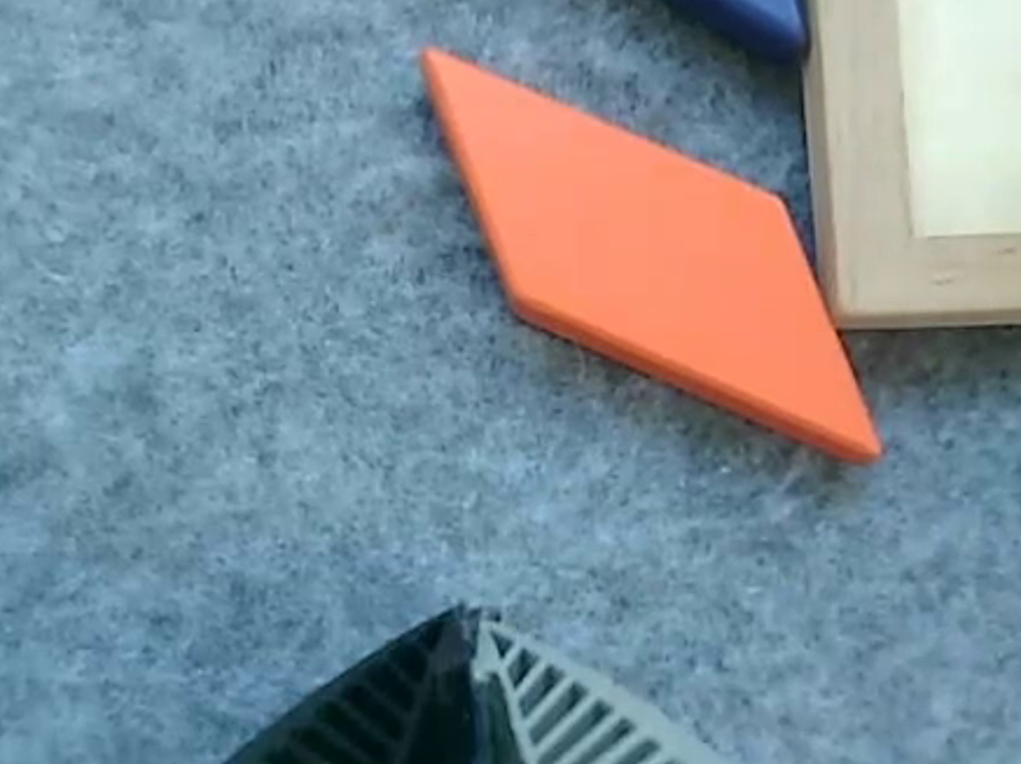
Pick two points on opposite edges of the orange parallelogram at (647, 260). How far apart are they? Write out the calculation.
True size: about 2.7 cm
Edge pixels: (605, 356), (692, 160)
Size in pixels = sqrt((692 - 605)^2 + (356 - 160)^2) = 214 px
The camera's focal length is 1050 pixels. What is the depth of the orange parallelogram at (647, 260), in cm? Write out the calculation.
Distance from the camera = focal length * true size / size in pixels = 1050 * 2.7 / 214 = 13.2 cm
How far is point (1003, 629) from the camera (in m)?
0.130
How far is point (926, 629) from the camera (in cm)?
13.0
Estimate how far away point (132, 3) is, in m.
0.140
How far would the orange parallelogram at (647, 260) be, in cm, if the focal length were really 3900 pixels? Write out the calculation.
Distance from the camera = focal length * true size / size in pixels = 3900 * 2.7 / 214 = 49.2 cm
